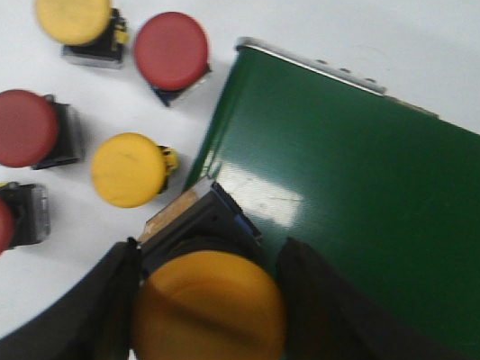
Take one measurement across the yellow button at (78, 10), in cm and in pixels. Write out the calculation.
Actual size ≈ 3.6 cm
Edge pixels: (36, 10), (110, 10)
Size in pixels = 110 - 36 = 74 px
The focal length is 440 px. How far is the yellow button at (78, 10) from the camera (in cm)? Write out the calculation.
Distance from the camera = focal length × actual size / size in pixels = 440 × 3.6 / 74 = 21.4 cm
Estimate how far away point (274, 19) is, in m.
0.299
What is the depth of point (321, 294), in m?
0.093
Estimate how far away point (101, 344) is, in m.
0.085
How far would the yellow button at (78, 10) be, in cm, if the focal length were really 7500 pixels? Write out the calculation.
Distance from the camera = focal length × actual size / size in pixels = 7500 × 3.6 / 74 = 364.9 cm
